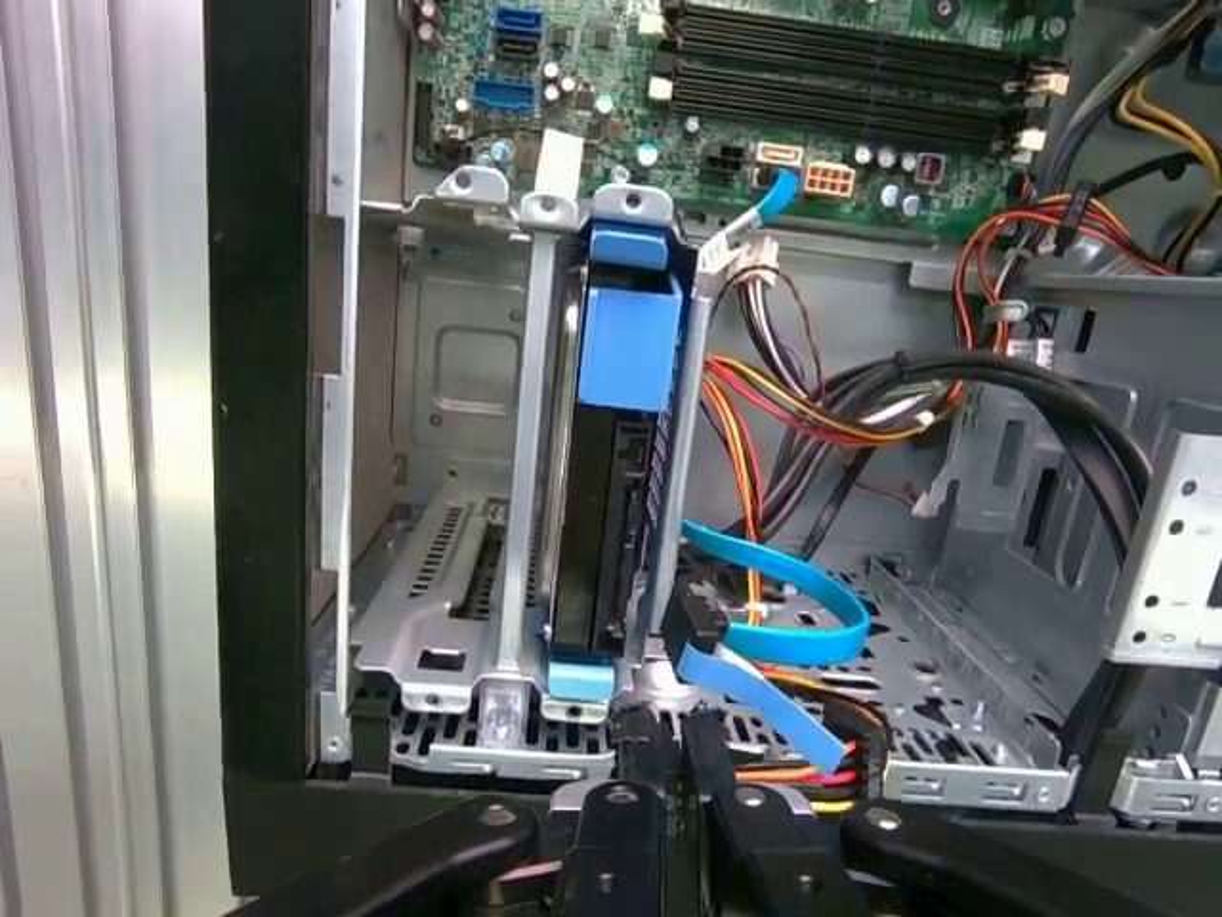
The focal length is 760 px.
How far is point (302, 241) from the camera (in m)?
0.148
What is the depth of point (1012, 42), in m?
0.293
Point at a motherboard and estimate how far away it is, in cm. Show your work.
Position in the image: (905, 106)
Opposite edges: (415, 119), (1043, 119)
Size in the image = 1043 - 415 = 628 px
Real size ≈ 23.7 cm
Depth = focal length * real size / size in the image = 760 * 23.7 / 628 = 28.7 cm
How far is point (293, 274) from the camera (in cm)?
14.9
